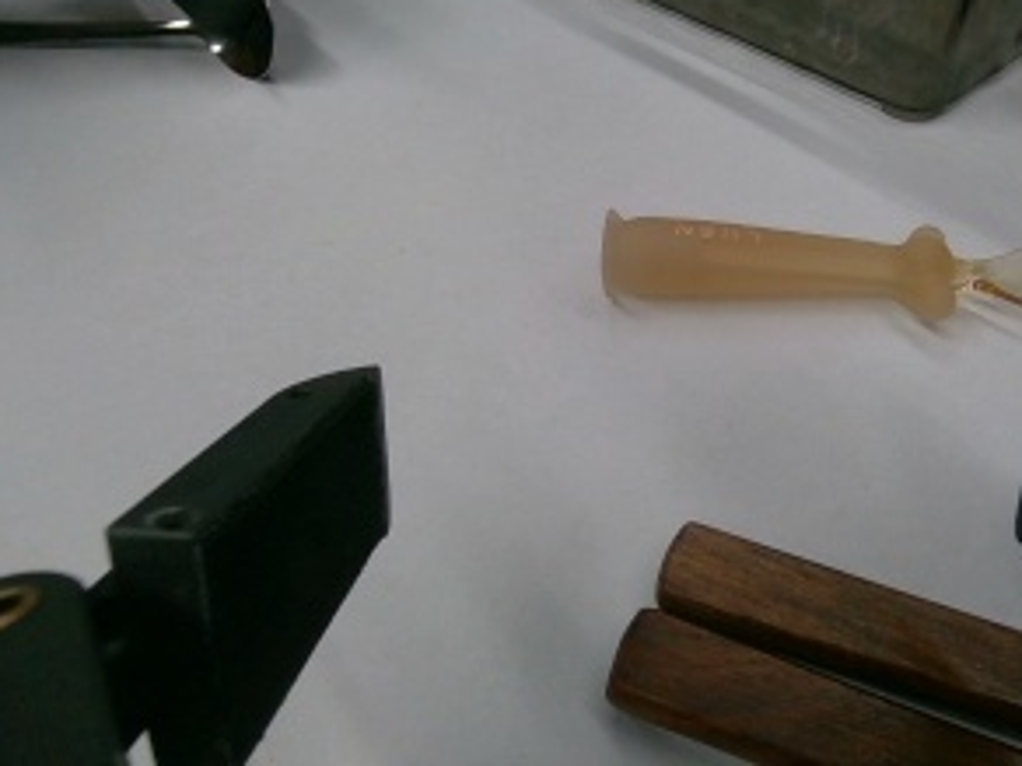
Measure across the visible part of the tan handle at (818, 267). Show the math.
Real size ≈ 7.8 cm
Edge pixels: (602, 256), (952, 275)
Size in pixels = √((952 - 602)² + (275 - 256)²) = 351 px
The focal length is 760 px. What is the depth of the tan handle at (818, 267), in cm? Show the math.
Depth = focal length × real size / size in pixels = 760 × 7.8 / 351 = 16.9 cm
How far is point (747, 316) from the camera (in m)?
0.177
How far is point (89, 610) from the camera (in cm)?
5.8
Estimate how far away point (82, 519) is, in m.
0.158
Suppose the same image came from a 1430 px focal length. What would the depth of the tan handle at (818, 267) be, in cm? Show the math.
Depth = focal length × real size / size in pixels = 1430 × 7.8 / 351 = 31.8 cm
